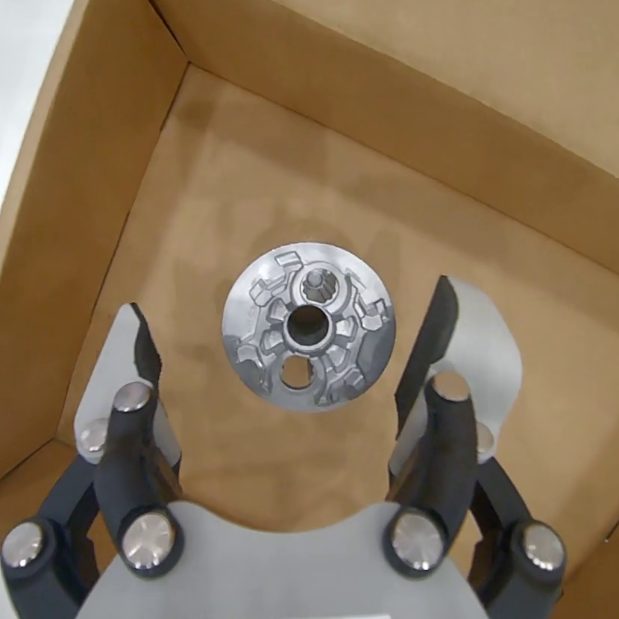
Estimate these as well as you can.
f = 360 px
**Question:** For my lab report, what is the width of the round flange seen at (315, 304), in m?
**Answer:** It measures about 0.054 m.

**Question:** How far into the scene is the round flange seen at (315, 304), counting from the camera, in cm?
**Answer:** The round flange seen at (315, 304) sits about 11.1 cm away.

